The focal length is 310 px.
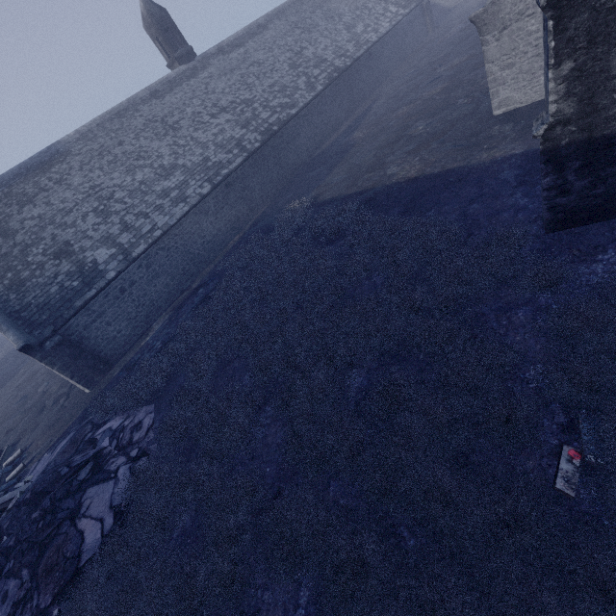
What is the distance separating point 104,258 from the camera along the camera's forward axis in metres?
14.8

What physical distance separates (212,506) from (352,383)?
3.74m

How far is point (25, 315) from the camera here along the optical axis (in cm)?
1332

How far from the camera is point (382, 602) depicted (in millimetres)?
3770

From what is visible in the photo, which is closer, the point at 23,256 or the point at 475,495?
the point at 475,495

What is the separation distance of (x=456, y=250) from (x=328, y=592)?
22.3 feet

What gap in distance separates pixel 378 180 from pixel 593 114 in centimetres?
872

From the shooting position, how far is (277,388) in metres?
7.79

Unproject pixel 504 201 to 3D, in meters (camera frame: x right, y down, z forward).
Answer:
(5.17, -2.79, 8.09)

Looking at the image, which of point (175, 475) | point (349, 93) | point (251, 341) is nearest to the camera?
point (175, 475)

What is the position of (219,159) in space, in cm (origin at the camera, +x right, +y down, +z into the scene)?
(-525, -886, 1836)

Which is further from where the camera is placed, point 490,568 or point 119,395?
point 119,395

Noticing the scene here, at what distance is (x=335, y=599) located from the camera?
404cm

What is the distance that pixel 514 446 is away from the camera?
430 cm

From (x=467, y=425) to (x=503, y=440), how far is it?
1.58 ft

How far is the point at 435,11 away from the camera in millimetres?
37344

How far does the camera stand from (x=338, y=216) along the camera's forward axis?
39.7ft

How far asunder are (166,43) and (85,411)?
2402cm

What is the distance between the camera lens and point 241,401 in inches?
301

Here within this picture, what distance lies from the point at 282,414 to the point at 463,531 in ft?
13.6

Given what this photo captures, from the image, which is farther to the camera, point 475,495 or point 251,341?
point 251,341

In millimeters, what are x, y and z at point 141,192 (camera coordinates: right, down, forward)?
(-9073, -6302, 16734)

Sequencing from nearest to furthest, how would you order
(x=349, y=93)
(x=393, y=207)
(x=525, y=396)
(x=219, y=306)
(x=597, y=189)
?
(x=525, y=396)
(x=597, y=189)
(x=393, y=207)
(x=219, y=306)
(x=349, y=93)
